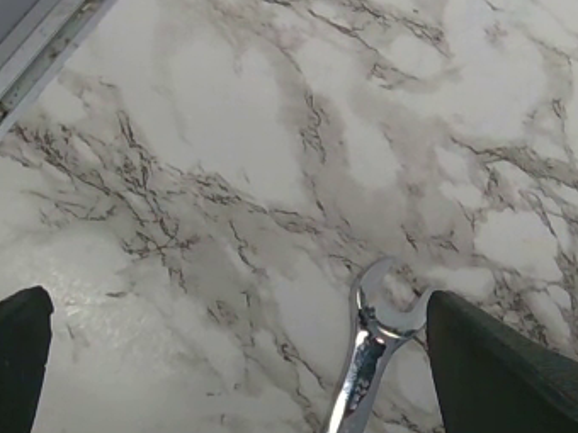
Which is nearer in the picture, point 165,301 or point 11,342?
point 11,342

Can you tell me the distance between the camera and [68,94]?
33.8 centimetres

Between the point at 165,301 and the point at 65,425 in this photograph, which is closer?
the point at 65,425

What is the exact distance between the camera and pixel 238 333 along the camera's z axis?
332mm

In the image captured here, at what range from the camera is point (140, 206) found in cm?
33.4

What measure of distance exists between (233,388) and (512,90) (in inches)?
9.73

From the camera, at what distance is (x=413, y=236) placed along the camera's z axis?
372 millimetres

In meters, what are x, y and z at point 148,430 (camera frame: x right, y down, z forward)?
(-0.066, 0.101, 0.309)

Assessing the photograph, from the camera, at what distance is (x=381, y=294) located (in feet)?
1.174

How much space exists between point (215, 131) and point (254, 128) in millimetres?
22

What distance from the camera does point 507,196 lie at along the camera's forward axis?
0.395m

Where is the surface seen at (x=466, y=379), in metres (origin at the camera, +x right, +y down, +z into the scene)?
(0.032, 0.029, 0.120)

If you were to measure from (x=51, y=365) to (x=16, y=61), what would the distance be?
163 millimetres

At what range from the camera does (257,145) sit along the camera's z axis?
0.359 meters

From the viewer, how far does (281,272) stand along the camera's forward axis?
34.6 cm

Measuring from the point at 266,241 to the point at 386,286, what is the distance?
70mm

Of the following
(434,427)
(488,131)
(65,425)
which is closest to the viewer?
(65,425)
